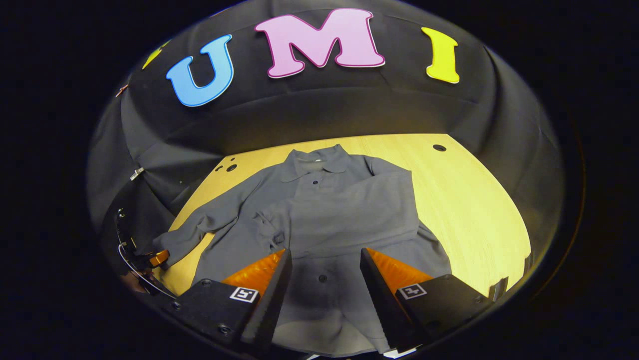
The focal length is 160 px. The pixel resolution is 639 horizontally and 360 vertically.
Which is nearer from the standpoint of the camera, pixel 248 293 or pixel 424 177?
pixel 248 293

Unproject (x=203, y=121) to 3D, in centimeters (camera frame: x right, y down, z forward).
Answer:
(-48.0, -29.2, 48.0)

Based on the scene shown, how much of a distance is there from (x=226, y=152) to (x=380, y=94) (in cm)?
71.3

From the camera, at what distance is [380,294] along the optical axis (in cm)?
7.4

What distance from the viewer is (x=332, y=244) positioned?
10.33 inches

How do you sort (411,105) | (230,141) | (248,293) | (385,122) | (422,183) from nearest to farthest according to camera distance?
(248,293), (422,183), (411,105), (385,122), (230,141)

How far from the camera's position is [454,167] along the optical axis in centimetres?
37.0

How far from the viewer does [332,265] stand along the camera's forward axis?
238 millimetres

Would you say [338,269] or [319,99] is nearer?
[338,269]

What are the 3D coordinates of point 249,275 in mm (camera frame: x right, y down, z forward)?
(-51, 74, 90)

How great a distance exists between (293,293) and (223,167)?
2.176 ft

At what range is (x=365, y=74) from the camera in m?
0.370

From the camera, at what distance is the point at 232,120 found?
0.504 metres

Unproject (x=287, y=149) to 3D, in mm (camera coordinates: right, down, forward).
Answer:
(-134, -164, 636)

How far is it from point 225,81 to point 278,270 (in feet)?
1.943

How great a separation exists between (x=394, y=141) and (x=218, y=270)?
699 millimetres

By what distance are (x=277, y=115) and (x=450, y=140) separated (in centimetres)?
72.2

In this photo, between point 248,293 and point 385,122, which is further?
point 385,122

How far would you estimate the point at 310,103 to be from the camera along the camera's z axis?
0.475 meters

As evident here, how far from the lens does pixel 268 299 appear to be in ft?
0.213

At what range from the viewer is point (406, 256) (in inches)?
8.61

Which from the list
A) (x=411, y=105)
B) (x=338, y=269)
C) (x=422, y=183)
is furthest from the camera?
(x=411, y=105)

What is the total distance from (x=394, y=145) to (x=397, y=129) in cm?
10.5
